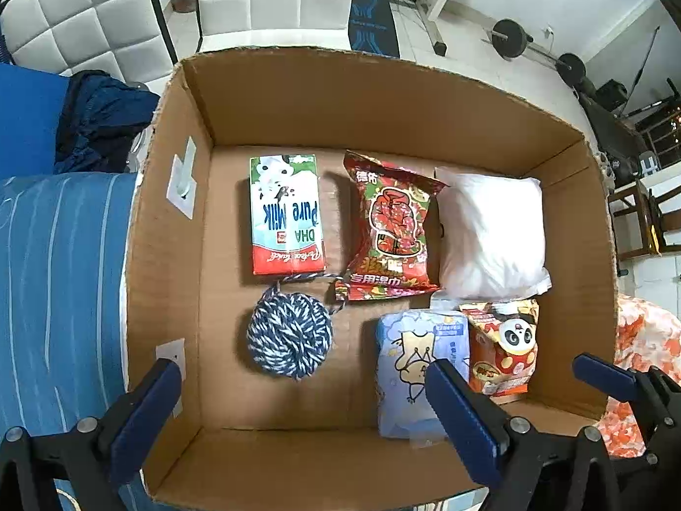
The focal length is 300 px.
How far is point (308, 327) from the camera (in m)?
0.197
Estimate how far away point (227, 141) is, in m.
0.250
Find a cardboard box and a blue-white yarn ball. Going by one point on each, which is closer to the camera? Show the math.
Cardboard box: pixel (202, 283), depth ≈ 24.2 cm
Blue-white yarn ball: pixel (287, 314), depth ≈ 19.7 cm
Depths: 19.7 < 24.2
Answer: blue-white yarn ball
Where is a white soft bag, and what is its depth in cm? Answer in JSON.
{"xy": [491, 216], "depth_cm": 19.8}
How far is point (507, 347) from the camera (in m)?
0.176
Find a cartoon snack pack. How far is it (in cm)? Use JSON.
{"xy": [387, 265], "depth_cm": 22.1}
